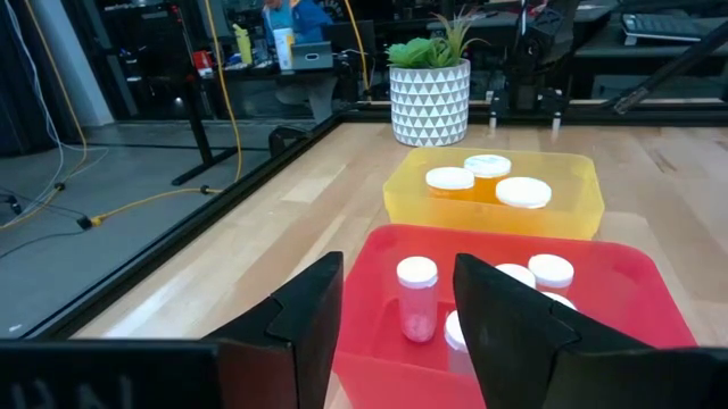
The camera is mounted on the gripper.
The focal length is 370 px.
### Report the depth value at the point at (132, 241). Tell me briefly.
Relative to the camera, the point at (132, 241) sits at a depth of 1961 millimetres.

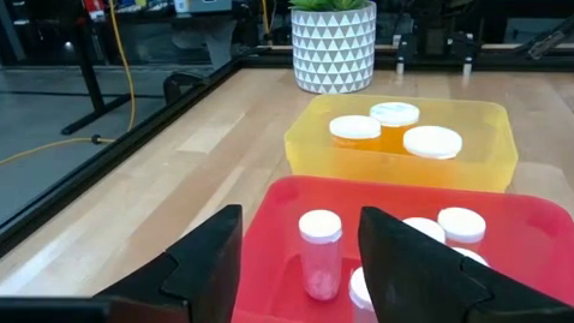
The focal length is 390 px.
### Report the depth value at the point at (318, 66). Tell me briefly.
Relative to the camera, the point at (318, 66) sits at a depth of 606 millimetres.

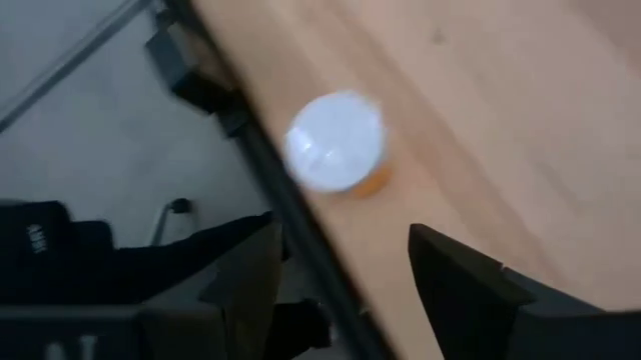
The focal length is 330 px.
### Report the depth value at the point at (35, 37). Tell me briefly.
Relative to the camera, the point at (35, 37) sits at a depth of 1402 millimetres.

